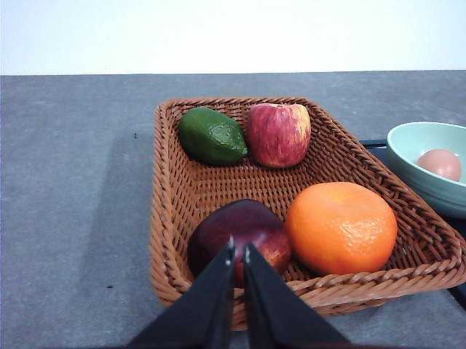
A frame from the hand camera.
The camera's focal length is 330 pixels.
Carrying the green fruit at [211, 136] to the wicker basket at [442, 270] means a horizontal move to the right in the frame.
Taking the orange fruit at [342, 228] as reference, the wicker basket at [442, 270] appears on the right side in the photo.
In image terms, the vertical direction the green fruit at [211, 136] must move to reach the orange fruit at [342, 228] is down.
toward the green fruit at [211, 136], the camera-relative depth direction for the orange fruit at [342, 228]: farther
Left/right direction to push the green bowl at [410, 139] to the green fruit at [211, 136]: left.
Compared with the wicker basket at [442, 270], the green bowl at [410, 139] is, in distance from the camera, farther.
